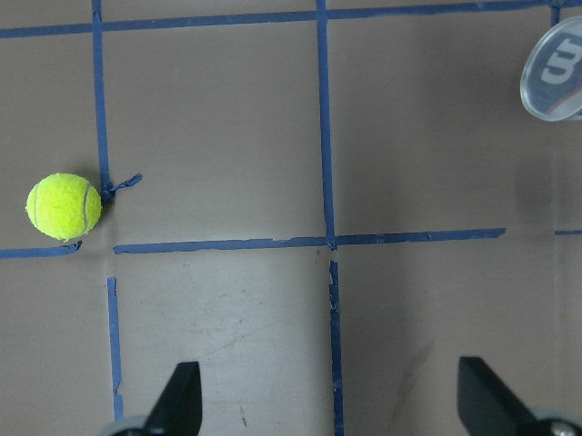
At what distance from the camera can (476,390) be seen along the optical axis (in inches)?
5.13

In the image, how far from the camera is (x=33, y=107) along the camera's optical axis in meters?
0.451

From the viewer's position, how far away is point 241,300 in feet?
1.492

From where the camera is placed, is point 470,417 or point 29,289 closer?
point 470,417

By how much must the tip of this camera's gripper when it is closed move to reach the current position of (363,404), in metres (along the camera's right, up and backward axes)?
(0.062, -0.145, -0.295)

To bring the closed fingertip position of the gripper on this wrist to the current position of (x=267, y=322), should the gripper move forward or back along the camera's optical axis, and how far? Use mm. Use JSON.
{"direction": "forward", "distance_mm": 295}

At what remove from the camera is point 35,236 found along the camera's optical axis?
1.496ft

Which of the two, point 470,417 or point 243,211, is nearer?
point 470,417

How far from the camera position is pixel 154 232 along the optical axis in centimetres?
45.4

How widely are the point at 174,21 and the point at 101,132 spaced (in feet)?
0.463

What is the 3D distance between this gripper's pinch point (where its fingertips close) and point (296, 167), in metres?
0.309

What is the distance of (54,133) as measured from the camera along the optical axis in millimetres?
452

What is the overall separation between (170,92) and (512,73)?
36.1 cm

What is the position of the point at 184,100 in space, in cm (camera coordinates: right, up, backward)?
(-11.8, 12.5, -44.8)

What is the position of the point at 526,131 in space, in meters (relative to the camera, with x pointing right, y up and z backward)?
(0.243, 0.091, -0.442)

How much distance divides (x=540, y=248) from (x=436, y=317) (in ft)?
0.433

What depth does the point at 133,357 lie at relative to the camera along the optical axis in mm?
459

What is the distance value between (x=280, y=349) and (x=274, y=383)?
0.039 m

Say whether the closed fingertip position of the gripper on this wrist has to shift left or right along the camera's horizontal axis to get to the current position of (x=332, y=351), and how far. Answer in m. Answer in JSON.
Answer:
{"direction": "right", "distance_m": 0.029}

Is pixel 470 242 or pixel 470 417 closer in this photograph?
pixel 470 417

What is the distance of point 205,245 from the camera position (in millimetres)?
453

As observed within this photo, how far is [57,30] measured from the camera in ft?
1.468

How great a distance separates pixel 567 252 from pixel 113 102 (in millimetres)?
510

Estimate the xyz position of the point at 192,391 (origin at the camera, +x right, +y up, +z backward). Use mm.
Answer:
(-33, -55, -134)
